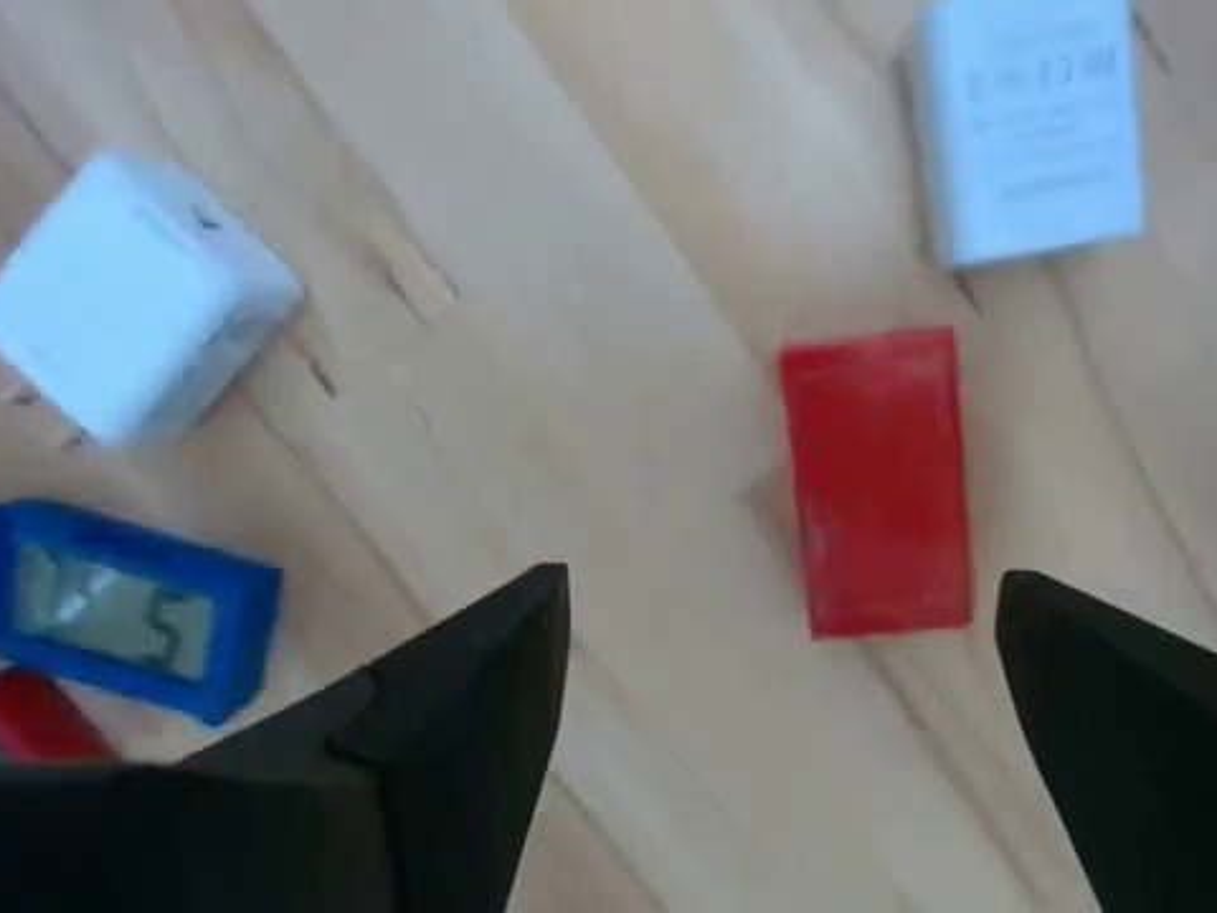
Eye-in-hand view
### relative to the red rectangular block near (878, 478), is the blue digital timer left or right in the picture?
left

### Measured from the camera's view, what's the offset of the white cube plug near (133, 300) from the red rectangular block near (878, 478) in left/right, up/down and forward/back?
14.2 cm left, 3.4 cm up and 0.6 cm back

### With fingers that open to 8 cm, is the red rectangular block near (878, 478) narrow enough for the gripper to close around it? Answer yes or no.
yes

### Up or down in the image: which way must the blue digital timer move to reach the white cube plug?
up

